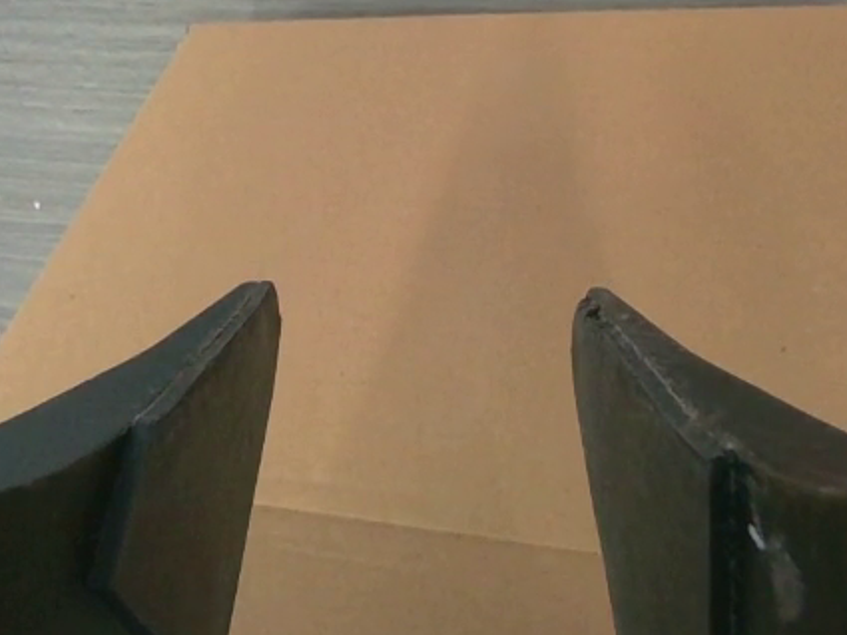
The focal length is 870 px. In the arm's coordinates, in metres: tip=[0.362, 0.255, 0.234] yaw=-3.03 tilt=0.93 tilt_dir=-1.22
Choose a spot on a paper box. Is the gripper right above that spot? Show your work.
Paper box: at (437, 168)
Spot straight below the gripper: (522, 271)
Error right in the image: about -0.032 m
Error up in the image: about 0.030 m
Image right, in the arm's axes = (cos(yaw), sin(yaw)) = (cos(-3.03), sin(-3.03)) = (-0.994, -0.111)
Image up, in the arm's axes = (-sin(yaw), cos(yaw)) = (0.111, -0.994)
Move = error right * image right + error up * image up = -0.032 * (-0.994, -0.111) + 0.030 * (0.111, -0.994) = (0.035, -0.026) m
Goal = tip + move = (0.362, 0.255) + (0.035, -0.026) = (0.397, 0.229) m
Distance to move = sqrt(0.035^2 + (-0.026)^2) = 0.044 m
Lined up (within 0.02 m)? 0.044 >= 0.02, so no
